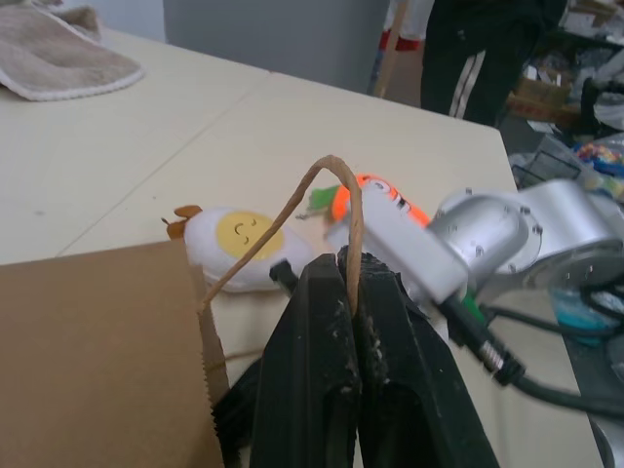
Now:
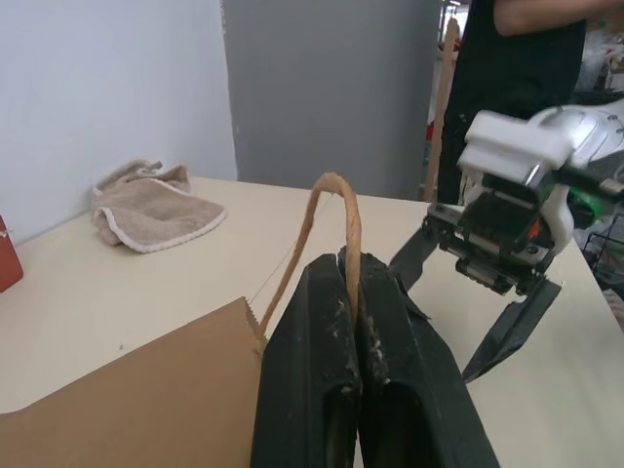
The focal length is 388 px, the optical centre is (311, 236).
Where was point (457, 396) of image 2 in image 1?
on the gripper
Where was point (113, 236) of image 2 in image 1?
out of view
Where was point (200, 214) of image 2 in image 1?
[109, 68]
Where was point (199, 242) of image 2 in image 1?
[105, 99]
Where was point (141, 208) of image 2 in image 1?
[29, 46]
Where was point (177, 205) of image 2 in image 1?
[80, 52]
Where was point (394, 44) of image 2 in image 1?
out of view
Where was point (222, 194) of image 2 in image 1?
[141, 53]
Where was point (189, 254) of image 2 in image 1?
[91, 110]
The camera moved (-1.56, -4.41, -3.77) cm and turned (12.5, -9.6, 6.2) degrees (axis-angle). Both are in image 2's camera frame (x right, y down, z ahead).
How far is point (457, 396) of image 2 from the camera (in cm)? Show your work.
In image 1: it moves with the camera, so can't triangulate
Depth by eye: about 5.8 cm
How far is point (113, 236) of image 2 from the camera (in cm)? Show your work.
In image 1: out of view, so can't triangulate
Depth by eye: about 54.0 cm
